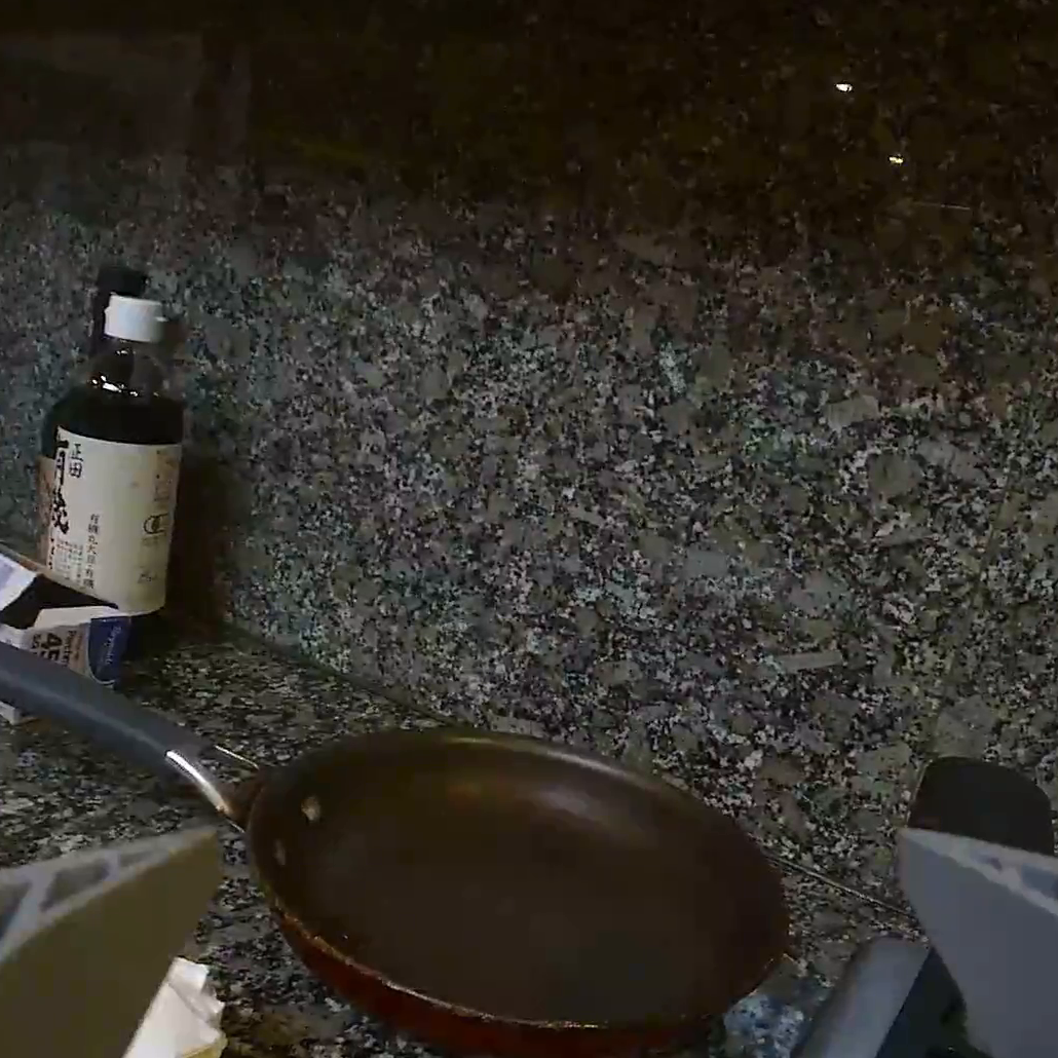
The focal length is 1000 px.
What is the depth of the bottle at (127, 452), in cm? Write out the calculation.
True size ≈ 7.9 cm
Endpoints: (41, 443), (180, 458)
Size in pixels = sqrt((180 - 41)^2 + (458 - 443)^2) = 140 px
Depth = focal length * true size / size in pixels = 1000 * 7.9 / 140 = 56.4 cm
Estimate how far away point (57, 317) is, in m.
0.703
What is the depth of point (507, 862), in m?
0.425
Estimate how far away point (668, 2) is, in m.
0.469
